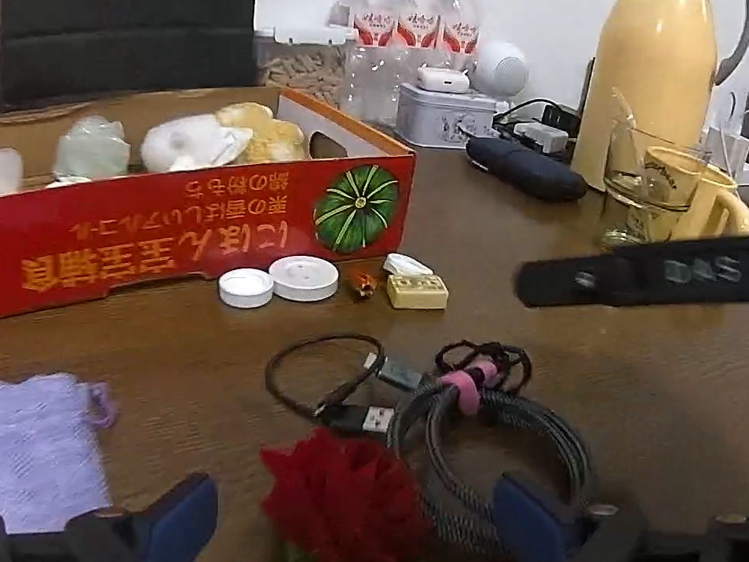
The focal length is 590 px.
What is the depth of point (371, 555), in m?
0.160
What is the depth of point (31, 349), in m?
0.257
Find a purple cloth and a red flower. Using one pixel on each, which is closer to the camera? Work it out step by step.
Purple cloth: at (14, 451), depth ≈ 19.3 cm
Red flower: at (341, 501), depth ≈ 16.8 cm
Comparison: 16.8 < 19.3
Answer: red flower
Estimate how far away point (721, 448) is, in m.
0.254
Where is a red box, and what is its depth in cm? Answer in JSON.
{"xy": [40, 246], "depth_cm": 26.3}
